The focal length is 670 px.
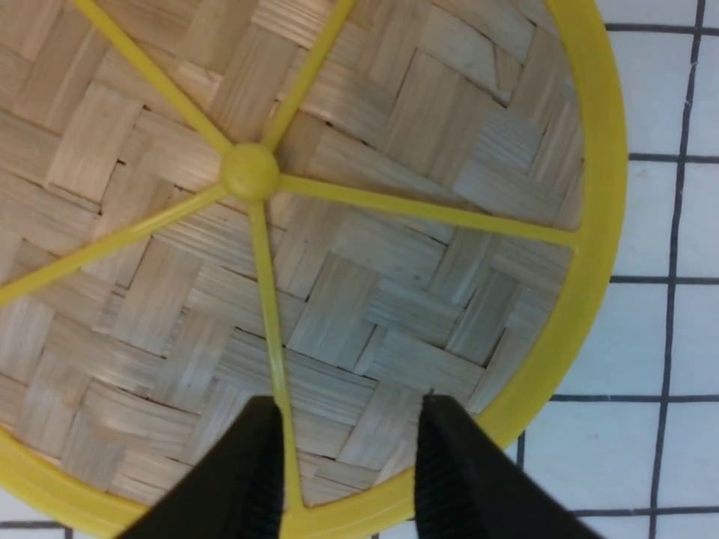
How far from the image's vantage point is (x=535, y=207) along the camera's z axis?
0.19 meters

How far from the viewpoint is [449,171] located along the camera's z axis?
183 mm

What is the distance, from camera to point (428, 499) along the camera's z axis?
105 mm

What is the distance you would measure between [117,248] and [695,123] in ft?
0.59

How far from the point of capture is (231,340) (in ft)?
0.59

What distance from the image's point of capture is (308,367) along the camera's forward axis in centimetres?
18.5

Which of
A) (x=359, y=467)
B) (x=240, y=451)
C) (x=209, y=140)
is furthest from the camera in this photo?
(x=359, y=467)

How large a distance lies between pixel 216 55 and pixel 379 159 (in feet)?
0.16

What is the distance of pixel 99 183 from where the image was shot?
170mm

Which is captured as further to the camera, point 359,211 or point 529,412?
point 529,412

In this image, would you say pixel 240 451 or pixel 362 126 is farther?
pixel 362 126

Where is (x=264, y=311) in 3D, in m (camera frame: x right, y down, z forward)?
(-0.025, 0.011, 0.179)

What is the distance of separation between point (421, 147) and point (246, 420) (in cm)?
10.2

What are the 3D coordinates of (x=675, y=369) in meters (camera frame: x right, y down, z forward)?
(0.104, 0.033, 0.228)

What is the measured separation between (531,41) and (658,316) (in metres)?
0.10

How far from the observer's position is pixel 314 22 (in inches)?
6.79

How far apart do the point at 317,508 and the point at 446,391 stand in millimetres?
51

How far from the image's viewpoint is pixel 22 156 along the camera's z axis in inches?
6.67

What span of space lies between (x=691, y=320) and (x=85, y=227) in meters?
0.19

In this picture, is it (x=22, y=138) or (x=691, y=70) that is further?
(x=691, y=70)

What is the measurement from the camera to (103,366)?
0.587 feet

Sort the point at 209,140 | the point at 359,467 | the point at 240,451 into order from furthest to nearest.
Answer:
the point at 359,467 → the point at 209,140 → the point at 240,451

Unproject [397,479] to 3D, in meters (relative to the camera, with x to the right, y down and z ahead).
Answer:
(0.011, 0.062, 0.199)
